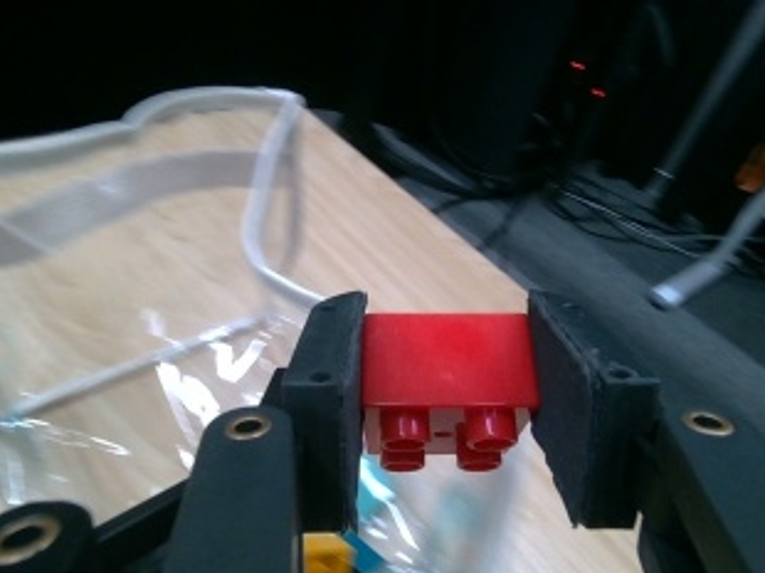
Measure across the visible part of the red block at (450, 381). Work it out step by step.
Physical size ≈ 2.6 cm
Edges: (450, 314), (450, 453)
Size in the image = 453 - 314 = 139 px
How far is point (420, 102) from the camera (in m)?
1.670
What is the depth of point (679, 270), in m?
1.747
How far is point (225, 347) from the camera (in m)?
0.403
